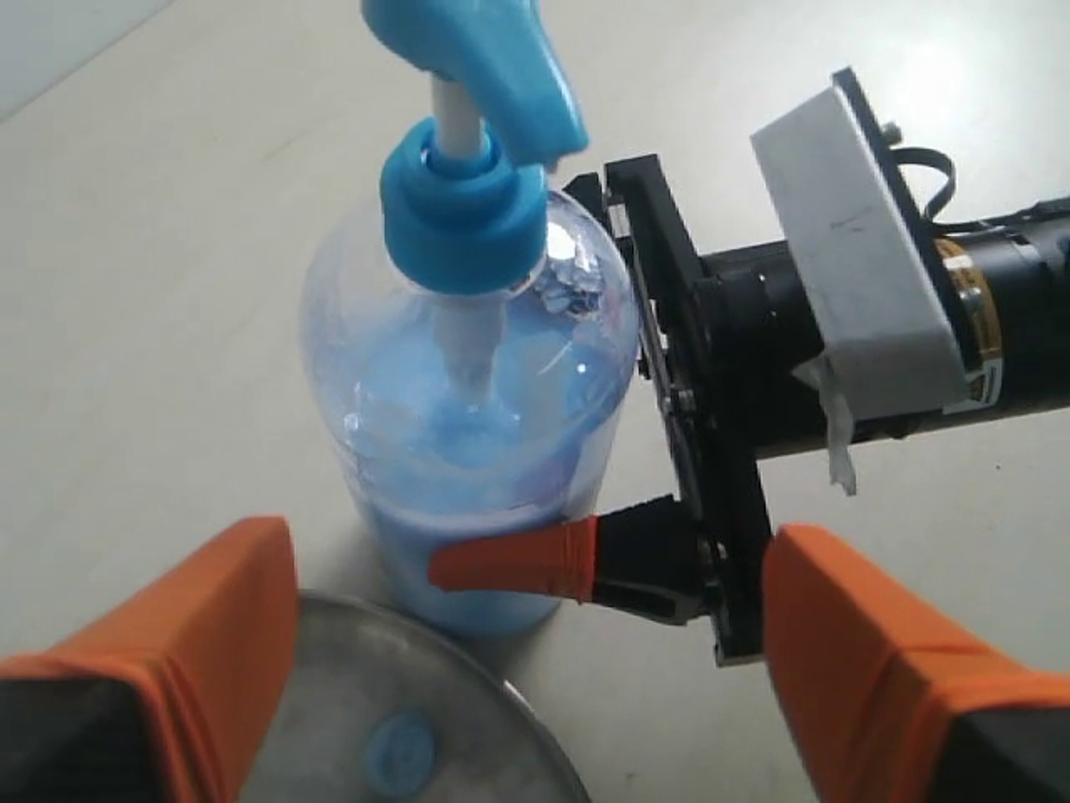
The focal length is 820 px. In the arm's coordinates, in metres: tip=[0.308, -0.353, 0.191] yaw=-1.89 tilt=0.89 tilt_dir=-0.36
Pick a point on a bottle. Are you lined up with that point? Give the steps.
Bottle: pixel (418, 380)
Where the gripper would land if lowered vertically: (503, 748)
Error right in the picture ~ -0.023 m
Error up in the picture ~ 0.047 m
Picture right, in the arm's axes = (cos(yaw), sin(yaw)) = (cos(-1.89), sin(-1.89)) = (-0.314, -0.949)
Picture up, in the arm's axes = (-sin(yaw), cos(yaw)) = (0.949, -0.314)
Move = error right * picture right + error up * picture up = -0.023 * (-0.314, -0.949) + 0.047 * (0.949, -0.314) = (0.052, 0.007) m
Goal = tip + move = (0.308, -0.353) + (0.052, 0.007) = (0.360, -0.346) m
Distance to move = sqrt(0.052**2 + 0.007**2) = 0.052 m
Lined up (within 0.02 m)? 0.052 >= 0.02, so no
